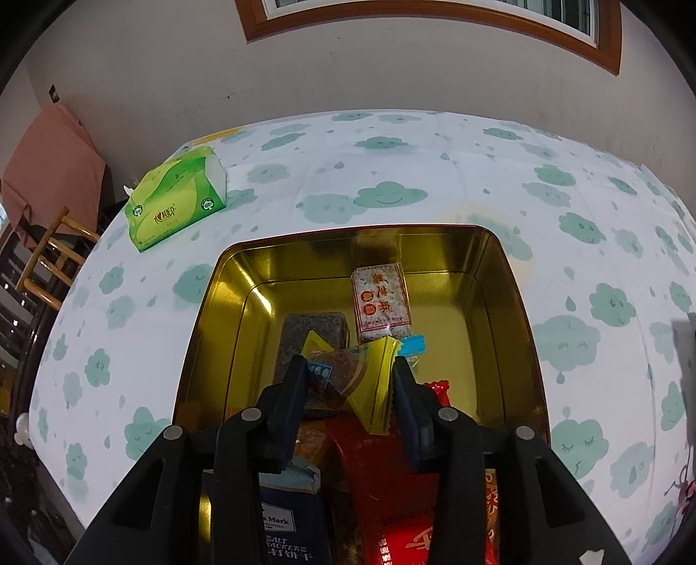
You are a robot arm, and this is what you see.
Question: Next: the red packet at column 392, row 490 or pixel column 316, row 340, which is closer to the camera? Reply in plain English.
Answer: Depth-wise, of the red packet at column 392, row 490 and pixel column 316, row 340, the nearer is the red packet at column 392, row 490.

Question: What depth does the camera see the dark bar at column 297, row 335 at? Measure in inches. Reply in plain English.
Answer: Measured from the camera, the dark bar at column 297, row 335 is 5.8 in away.

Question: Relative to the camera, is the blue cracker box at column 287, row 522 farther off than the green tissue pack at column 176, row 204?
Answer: No.

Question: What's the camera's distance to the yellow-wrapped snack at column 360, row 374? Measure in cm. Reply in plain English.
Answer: The yellow-wrapped snack at column 360, row 374 has a depth from the camera of 10.6 cm.

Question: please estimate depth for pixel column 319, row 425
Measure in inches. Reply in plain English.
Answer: Pixel column 319, row 425 sits 4.7 in from the camera.

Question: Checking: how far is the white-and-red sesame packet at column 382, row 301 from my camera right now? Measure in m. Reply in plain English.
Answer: Along the camera's viewing axis, the white-and-red sesame packet at column 382, row 301 is 0.153 m out.

